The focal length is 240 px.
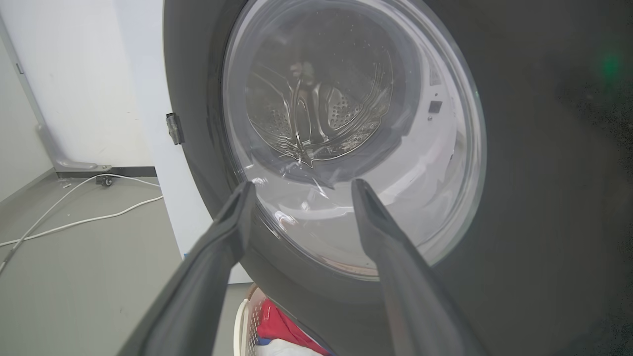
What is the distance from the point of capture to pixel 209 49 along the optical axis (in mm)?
310

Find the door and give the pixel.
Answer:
[519,198]

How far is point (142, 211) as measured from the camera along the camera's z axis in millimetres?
864

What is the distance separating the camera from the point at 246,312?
1.420 feet

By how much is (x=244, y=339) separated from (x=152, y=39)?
0.477 m

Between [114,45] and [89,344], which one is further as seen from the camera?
[114,45]

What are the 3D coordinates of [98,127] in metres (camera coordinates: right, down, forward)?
(-0.836, -0.170, 0.909)

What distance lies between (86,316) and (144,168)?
0.634m

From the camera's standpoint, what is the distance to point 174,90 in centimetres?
33.9

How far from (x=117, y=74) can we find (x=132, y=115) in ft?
0.497

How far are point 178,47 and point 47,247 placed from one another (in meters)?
0.848

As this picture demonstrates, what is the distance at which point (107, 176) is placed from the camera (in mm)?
991

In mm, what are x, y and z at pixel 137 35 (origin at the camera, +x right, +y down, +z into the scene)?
(-240, -186, 319)

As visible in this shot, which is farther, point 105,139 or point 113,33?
point 105,139

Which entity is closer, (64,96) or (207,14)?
(207,14)

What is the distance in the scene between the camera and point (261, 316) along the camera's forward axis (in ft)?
1.520

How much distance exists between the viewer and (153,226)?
803mm

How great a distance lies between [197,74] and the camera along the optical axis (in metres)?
0.326
